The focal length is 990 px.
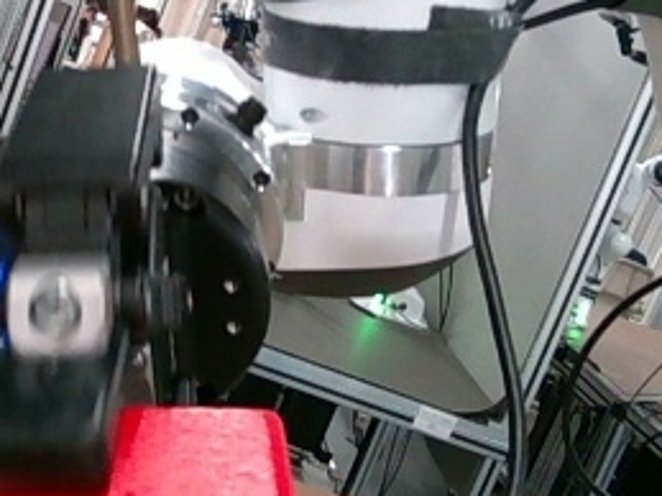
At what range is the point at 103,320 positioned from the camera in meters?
0.149

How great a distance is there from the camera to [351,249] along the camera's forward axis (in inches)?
16.58

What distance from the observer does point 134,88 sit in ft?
0.587

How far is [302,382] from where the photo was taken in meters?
2.112

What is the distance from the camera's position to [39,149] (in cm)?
15.8

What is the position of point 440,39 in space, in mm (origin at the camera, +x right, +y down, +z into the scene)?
(41, -81, 387)

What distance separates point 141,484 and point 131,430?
0.015 metres

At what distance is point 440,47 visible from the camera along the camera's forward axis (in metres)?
0.389

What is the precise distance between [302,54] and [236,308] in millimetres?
153

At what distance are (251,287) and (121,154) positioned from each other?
128 millimetres

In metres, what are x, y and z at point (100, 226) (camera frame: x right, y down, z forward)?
(-0.036, -0.003, 0.151)

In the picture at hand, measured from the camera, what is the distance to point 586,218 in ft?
7.347

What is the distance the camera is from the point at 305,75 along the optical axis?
15.97 inches

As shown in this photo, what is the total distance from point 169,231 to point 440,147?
0.565 feet

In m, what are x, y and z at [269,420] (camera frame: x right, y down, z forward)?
(-0.010, 0.028, 0.162)

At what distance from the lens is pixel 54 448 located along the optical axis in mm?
136
